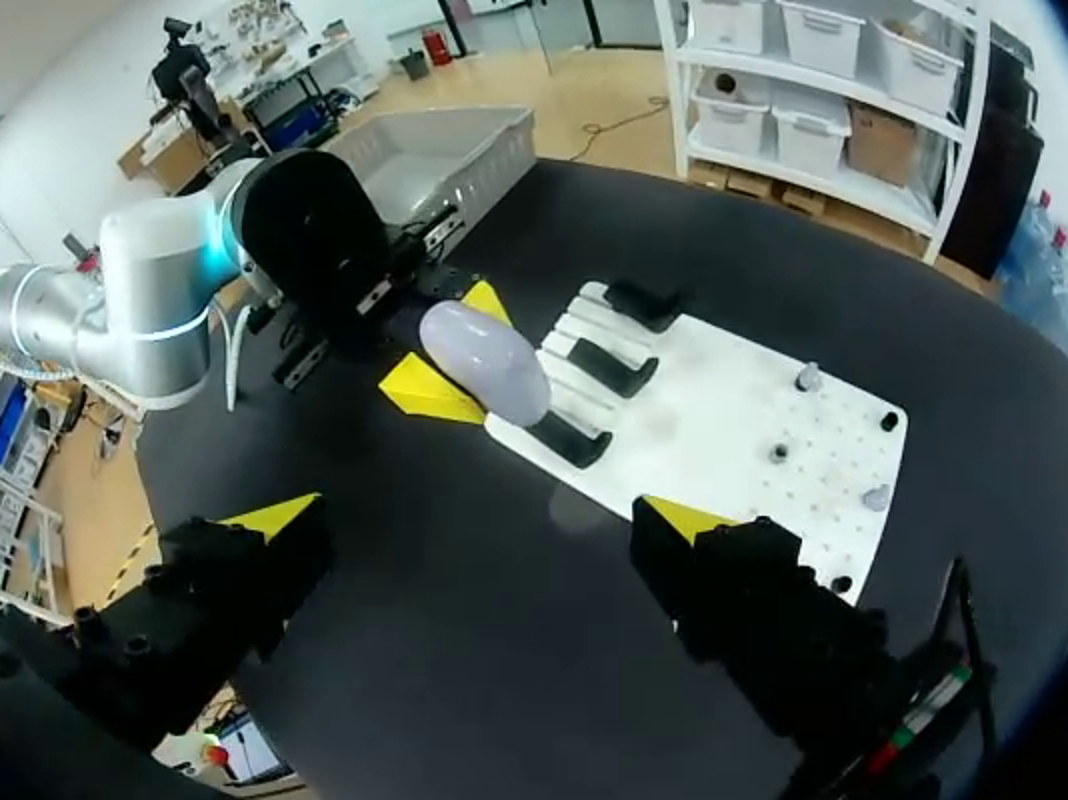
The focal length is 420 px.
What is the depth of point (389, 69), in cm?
388.8
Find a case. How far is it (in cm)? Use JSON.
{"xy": [483, 363], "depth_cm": 14.0}
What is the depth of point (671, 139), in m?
1.751
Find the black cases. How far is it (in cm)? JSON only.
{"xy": [573, 439], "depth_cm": 26.2}
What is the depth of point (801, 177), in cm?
117.3
